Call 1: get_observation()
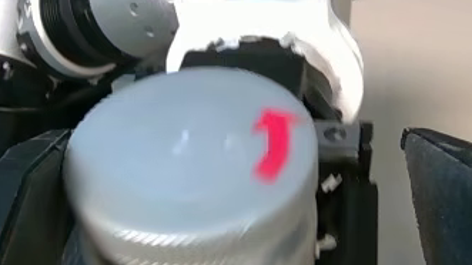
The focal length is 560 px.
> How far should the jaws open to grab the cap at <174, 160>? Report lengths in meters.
0.051
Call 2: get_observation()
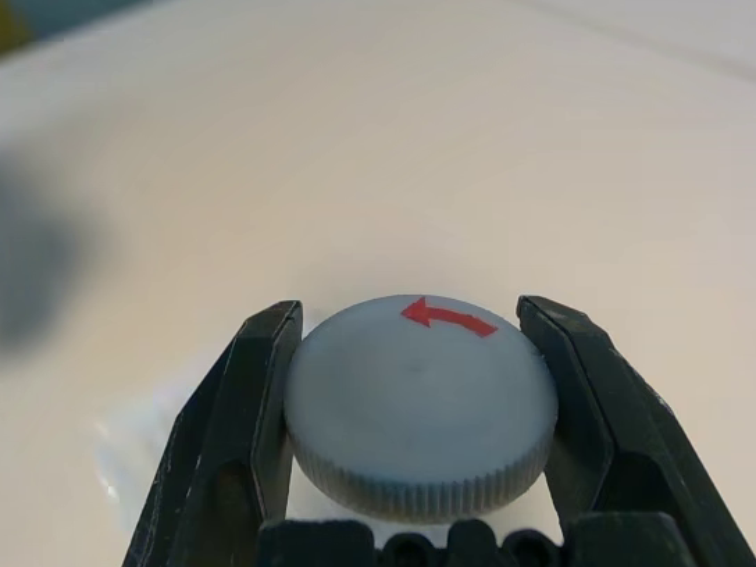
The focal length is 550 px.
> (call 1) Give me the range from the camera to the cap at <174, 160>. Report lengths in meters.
0.112
